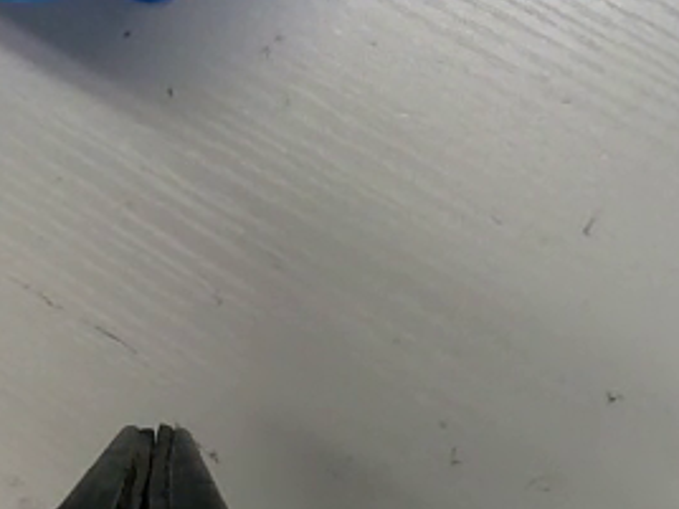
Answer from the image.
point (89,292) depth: 24.9 centimetres
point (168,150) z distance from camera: 24.1 centimetres
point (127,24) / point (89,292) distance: 6.7 centimetres
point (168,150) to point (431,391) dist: 8.7 centimetres
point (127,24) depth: 23.7 centimetres
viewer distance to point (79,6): 23.7 centimetres
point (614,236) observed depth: 23.7 centimetres
